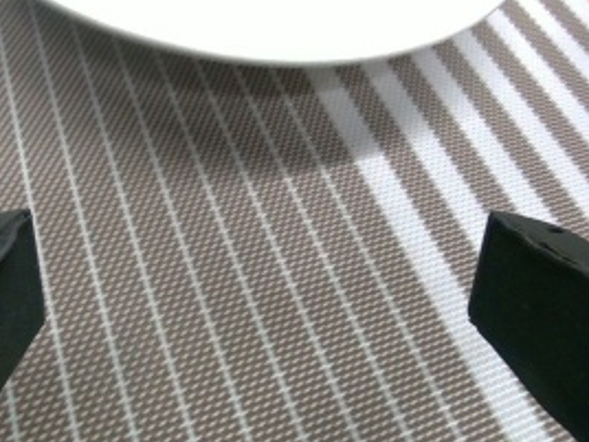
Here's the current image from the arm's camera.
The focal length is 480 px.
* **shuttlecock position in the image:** can't see any shuttlecock
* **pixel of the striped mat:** (223, 304)
